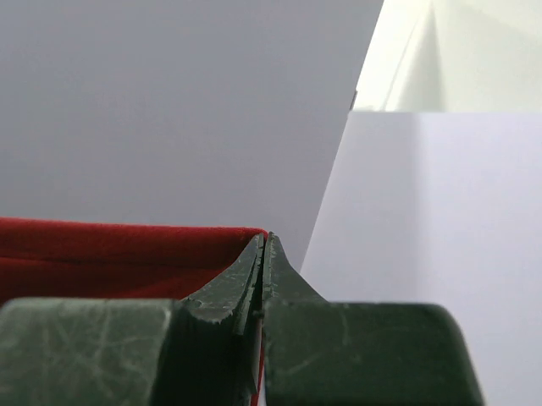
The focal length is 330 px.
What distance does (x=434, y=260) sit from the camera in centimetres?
54.7

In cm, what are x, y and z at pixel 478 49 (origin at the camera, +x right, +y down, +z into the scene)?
(38.0, -28.8, 62.5)

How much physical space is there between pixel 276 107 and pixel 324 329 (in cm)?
75.0

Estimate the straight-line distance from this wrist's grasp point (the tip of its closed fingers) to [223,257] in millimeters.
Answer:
27

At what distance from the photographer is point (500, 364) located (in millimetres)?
436

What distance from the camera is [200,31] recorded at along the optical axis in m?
0.678

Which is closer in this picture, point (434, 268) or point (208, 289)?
point (208, 289)

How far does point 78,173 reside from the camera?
72.2 centimetres

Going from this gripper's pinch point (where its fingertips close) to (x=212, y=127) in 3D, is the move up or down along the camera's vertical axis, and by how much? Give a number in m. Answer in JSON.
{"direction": "up", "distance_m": 0.183}

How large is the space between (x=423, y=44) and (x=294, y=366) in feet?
2.888

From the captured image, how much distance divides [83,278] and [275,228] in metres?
0.676

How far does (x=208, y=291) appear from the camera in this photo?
3.33 inches

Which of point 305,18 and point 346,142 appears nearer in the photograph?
point 305,18

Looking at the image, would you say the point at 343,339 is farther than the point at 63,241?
No

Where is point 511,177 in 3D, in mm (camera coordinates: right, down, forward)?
(340, -35, 480)

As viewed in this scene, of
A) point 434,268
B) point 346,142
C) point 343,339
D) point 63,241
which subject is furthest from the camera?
point 346,142

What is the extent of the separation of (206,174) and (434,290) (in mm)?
520

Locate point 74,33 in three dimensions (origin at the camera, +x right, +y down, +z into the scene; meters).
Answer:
(-0.397, -0.328, 0.642)

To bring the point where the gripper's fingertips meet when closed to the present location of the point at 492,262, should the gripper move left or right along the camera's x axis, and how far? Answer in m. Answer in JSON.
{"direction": "right", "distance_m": 0.316}

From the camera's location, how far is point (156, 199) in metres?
0.764

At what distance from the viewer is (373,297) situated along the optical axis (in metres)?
0.635

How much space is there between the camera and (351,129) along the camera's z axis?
80.5 cm

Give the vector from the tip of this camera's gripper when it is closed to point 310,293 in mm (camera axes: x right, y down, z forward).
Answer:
(14, 5, -66)

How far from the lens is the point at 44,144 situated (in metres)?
0.694

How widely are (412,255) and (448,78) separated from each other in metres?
0.376

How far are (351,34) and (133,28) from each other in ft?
1.496

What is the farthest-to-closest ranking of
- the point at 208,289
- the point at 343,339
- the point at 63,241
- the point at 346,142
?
the point at 346,142 → the point at 63,241 → the point at 208,289 → the point at 343,339
